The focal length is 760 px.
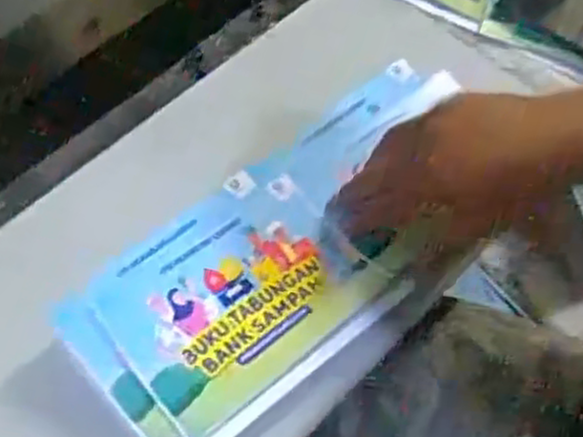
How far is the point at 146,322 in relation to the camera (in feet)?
1.506

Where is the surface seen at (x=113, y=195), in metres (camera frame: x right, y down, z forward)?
(-0.130, -0.017, 0.563)

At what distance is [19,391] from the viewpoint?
507mm

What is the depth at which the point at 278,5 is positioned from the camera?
79.6cm

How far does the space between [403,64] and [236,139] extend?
142mm

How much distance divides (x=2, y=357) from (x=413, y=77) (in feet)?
1.149

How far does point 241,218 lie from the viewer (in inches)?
19.37

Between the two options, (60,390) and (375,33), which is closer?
(60,390)

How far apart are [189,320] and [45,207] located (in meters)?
0.157

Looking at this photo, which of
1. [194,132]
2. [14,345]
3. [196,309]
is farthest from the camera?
[194,132]

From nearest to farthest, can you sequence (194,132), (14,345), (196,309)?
(196,309) < (14,345) < (194,132)

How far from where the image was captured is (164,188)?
57.5cm

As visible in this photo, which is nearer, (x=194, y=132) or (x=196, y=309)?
(x=196, y=309)

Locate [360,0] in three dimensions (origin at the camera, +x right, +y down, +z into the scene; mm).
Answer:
(57, -181, 633)

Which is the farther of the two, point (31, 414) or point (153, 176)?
point (153, 176)

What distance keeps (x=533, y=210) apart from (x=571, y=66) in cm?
19.2

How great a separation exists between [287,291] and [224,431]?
96mm

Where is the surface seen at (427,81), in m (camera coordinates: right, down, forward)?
(0.101, -0.102, 0.564)

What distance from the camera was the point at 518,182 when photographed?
46.9 centimetres

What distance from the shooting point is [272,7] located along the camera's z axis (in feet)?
2.605

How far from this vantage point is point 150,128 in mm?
579

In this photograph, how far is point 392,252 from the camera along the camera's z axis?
48.3cm

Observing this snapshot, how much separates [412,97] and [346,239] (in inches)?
5.30
